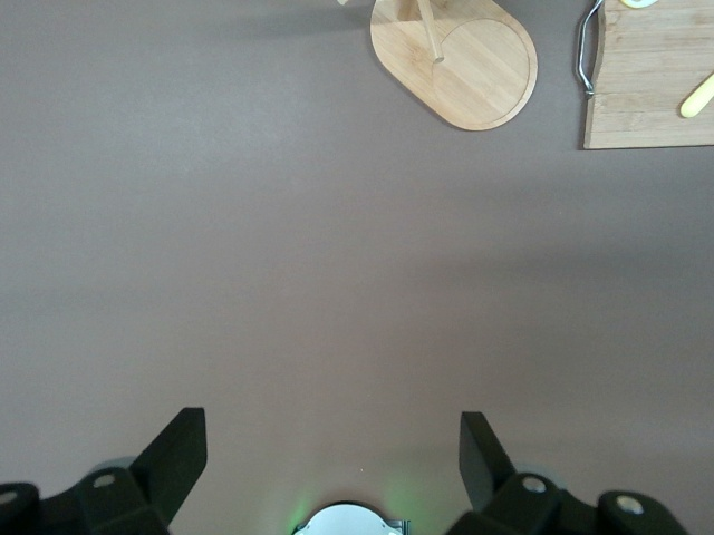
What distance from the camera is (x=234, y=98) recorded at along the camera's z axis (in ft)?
1.794

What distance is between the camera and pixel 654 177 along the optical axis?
56.4cm

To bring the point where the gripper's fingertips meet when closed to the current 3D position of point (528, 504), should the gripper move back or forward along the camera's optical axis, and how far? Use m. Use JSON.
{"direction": "back", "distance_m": 0.065}

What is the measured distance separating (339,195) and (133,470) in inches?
19.23

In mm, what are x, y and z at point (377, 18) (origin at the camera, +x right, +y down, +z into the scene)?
(20, -302, 510)

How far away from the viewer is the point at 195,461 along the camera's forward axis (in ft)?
0.471

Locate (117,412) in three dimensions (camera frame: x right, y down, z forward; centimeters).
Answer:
(-38.3, 22.2, 67.7)

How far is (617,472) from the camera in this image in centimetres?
68.8

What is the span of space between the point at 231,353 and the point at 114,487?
0.563m

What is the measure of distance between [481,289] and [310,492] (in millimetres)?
436

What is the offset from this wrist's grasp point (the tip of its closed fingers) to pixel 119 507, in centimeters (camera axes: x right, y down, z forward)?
(-4.2, -1.1, -7.0)

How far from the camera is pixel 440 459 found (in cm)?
68.9

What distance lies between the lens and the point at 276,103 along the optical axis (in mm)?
547

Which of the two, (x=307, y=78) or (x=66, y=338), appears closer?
(x=307, y=78)

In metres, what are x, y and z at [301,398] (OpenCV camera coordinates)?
(-0.090, 0.194, 0.663)

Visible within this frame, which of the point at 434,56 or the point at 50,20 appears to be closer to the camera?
the point at 434,56

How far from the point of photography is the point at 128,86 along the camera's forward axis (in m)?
0.545

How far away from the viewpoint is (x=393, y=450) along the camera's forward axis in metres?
0.686

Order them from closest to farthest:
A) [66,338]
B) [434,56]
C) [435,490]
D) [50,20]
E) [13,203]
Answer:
[434,56] → [50,20] → [13,203] → [66,338] → [435,490]

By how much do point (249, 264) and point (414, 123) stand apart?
0.293m

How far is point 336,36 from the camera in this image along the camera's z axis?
52.5cm

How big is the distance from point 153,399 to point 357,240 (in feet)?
1.335

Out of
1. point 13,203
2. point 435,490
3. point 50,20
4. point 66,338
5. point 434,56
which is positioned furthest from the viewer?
point 435,490

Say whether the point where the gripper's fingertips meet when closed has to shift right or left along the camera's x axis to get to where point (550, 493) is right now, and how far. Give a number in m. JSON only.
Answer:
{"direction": "right", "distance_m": 0.056}

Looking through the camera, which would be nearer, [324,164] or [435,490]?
[324,164]

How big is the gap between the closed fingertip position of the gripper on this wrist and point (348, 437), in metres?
0.553

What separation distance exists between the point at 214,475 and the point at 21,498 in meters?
0.691
